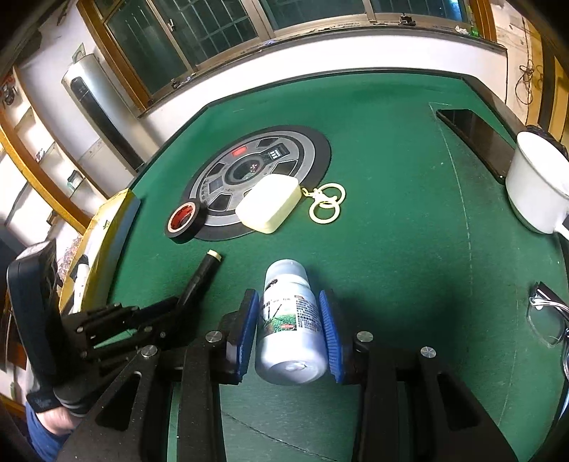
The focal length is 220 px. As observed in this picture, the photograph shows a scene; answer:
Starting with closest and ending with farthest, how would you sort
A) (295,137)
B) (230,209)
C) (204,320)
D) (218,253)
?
1. (204,320)
2. (218,253)
3. (230,209)
4. (295,137)

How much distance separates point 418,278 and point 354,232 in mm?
65

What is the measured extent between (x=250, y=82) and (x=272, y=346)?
4.686 feet

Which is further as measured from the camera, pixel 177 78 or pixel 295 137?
pixel 177 78

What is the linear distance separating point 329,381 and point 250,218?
0.481ft

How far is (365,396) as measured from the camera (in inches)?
1.92

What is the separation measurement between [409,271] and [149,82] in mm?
2151

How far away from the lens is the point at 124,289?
0.242 meters

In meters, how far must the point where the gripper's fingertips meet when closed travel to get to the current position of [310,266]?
0.048

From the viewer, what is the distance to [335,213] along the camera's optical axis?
0.189 m

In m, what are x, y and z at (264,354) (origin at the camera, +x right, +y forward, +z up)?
(-0.009, 0.082, -0.048)

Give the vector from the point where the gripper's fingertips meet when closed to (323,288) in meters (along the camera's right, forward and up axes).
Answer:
(0.027, 0.028, 0.002)

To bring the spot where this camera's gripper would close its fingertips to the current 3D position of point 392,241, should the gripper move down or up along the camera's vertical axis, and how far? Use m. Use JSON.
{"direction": "up", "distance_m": 0.036}

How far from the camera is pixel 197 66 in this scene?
43.47 inches

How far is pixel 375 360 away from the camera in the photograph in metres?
0.064

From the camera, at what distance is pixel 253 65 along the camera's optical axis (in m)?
0.972

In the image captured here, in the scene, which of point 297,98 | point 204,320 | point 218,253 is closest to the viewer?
point 204,320

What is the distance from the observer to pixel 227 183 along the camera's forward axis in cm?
27.7

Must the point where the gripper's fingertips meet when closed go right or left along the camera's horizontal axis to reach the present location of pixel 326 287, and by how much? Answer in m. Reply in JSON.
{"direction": "right", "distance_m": 0.029}

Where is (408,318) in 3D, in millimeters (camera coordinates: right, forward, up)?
(82, 123, -52)

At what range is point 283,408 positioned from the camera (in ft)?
0.378

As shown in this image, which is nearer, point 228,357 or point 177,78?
point 228,357

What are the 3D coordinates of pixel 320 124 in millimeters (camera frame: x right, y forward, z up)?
(53, 292, 172)

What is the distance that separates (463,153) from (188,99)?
1.695m

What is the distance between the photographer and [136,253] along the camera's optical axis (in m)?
0.277

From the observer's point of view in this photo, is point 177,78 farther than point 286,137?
Yes

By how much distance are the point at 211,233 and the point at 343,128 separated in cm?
22.1
